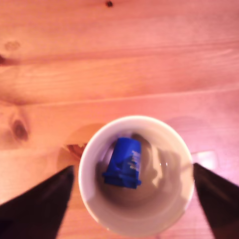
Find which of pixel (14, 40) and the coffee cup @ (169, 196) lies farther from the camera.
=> pixel (14, 40)
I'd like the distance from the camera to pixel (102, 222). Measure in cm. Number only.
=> 15.0
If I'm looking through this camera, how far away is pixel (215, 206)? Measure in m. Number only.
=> 0.103
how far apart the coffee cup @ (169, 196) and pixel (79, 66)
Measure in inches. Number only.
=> 6.6
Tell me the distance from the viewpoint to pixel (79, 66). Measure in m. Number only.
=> 0.256
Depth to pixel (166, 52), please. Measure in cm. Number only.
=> 25.8
